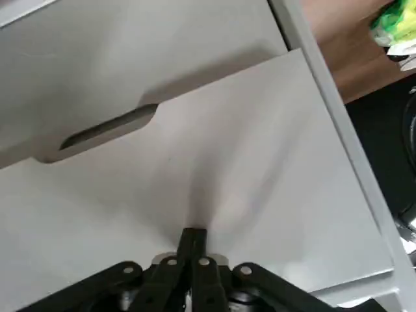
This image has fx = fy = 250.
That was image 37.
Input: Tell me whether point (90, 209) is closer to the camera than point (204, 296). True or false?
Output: False
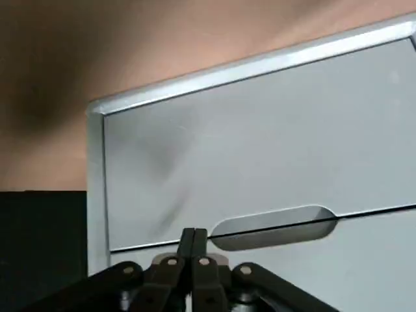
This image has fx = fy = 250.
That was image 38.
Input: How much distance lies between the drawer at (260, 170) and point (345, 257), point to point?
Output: ~9.7 cm
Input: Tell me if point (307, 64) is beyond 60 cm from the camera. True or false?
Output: False
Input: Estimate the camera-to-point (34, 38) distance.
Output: Depth: 19.1 cm.
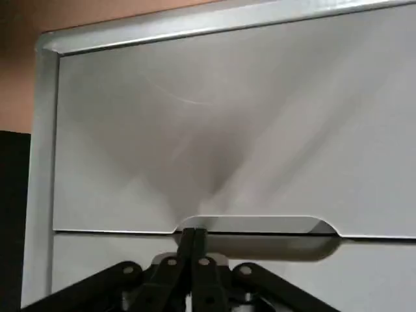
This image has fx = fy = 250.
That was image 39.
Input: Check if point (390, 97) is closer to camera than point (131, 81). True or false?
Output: True
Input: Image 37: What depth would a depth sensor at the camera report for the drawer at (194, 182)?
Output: Estimated at 15.5 cm.
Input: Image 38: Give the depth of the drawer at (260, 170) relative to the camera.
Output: Somewhere near 23.0 cm.
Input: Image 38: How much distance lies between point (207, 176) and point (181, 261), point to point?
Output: 13.2 cm
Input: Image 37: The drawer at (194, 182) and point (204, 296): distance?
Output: Straight line: 8.2 cm.
